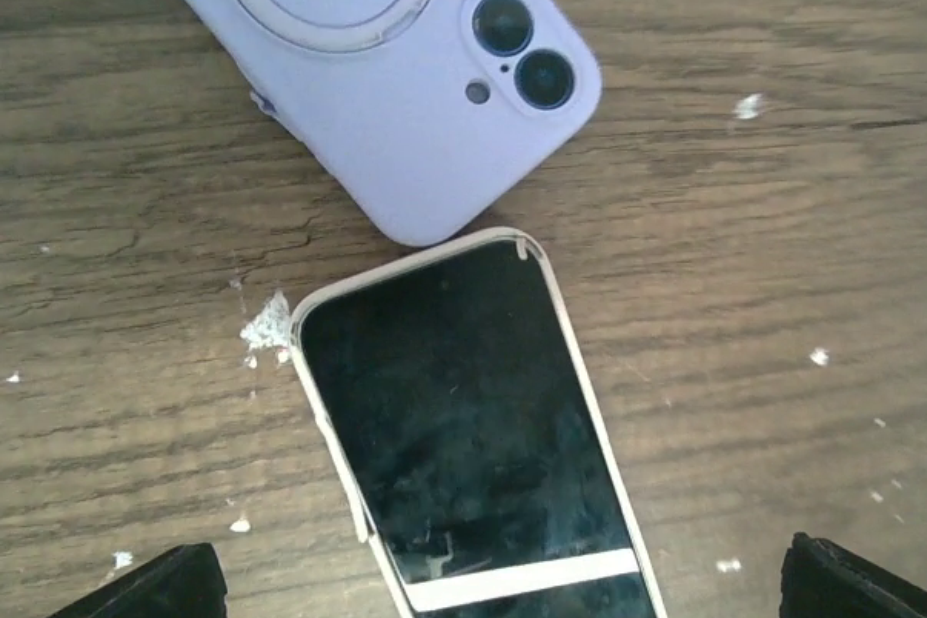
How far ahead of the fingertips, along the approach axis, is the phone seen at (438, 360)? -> 3.2 in.
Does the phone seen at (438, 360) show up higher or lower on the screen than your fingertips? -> Higher.
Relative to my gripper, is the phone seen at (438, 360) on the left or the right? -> Left.
